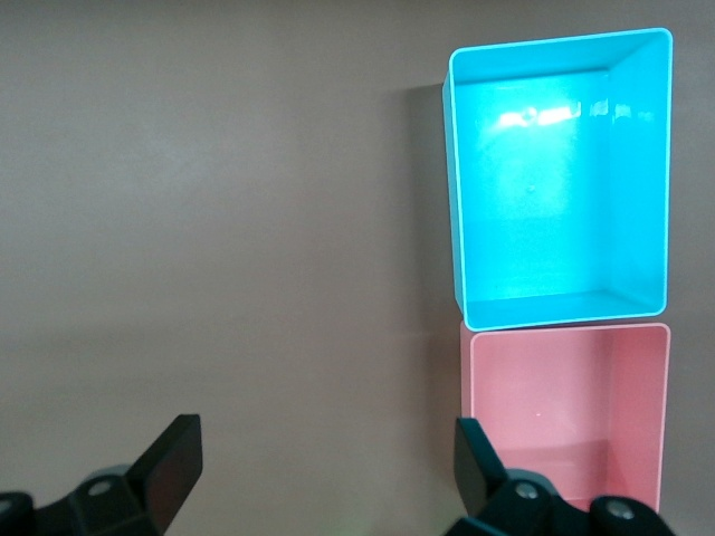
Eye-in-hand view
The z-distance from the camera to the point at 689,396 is 24.8 inches.
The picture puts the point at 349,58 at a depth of 22.1 inches.
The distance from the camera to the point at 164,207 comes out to 23.5 inches.
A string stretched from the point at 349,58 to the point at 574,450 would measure 25.6 inches.
